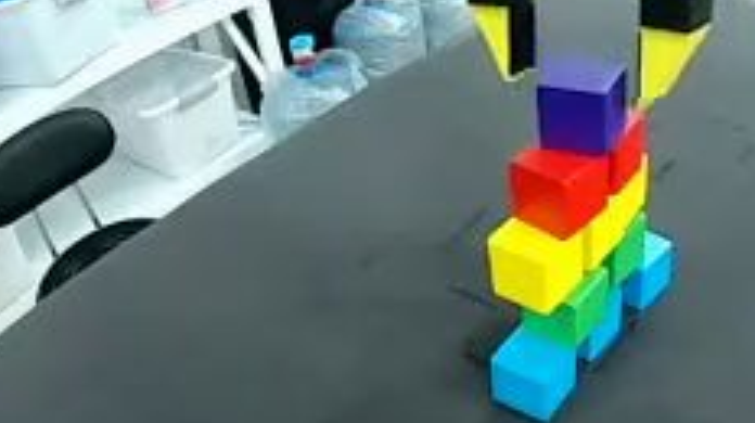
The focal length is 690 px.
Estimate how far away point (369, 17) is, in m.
1.852
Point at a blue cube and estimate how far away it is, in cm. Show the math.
Location: (528, 369)
Edge pixels: (492, 358), (570, 391)
Size in the image = √((570 - 492)² + (391 - 358)²) = 85 px
Real size ≈ 4.0 cm
Distance = focal length × real size / size in the image = 690 × 4.0 / 85 = 32.5 cm
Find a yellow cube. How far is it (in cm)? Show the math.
Location: (535, 268)
Edge pixels: (488, 256), (580, 279)
Size in the image = √((580 - 488)² + (279 - 256)²) = 95 px
Real size ≈ 4.1 cm
Distance = focal length × real size / size in the image = 690 × 4.1 / 95 = 29.8 cm
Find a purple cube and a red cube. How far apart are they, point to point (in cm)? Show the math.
Purple cube: pixel (580, 89), depth ≈ 26.7 cm
Red cube: pixel (558, 187), depth ≈ 27.4 cm
Offset across the image ≈ 4.0 cm
Depth offset = 27.4 - 26.7 = 0.7 cm
Straight-line distance = √(offset across the image² + depth offset²) = √(4.0² + 0.7²) = 4.1 cm
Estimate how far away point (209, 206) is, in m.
0.498
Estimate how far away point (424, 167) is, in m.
0.509
